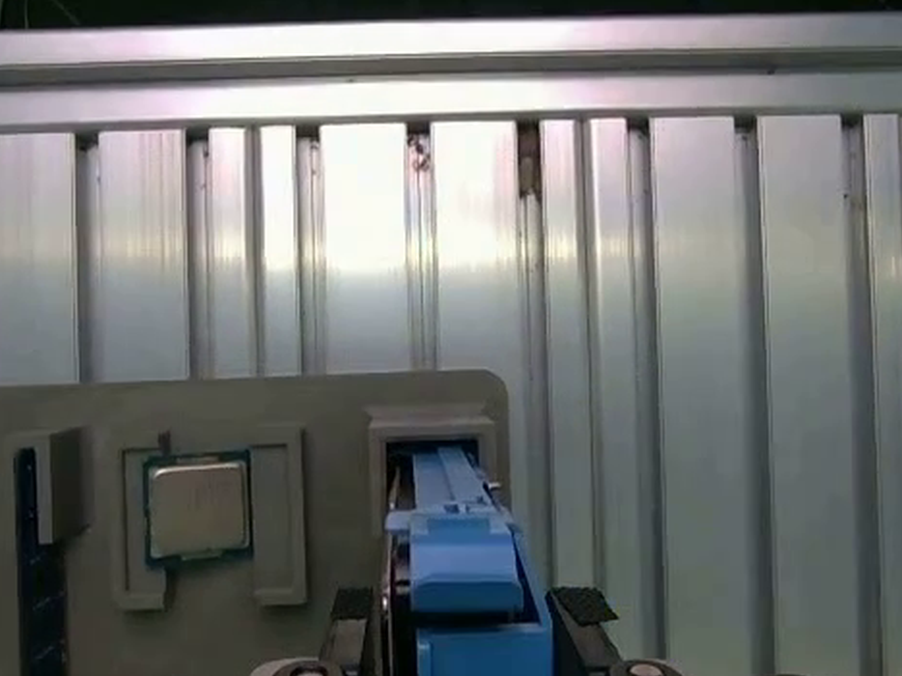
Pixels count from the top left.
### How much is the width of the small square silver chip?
3 centimeters

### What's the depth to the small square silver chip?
26 centimeters

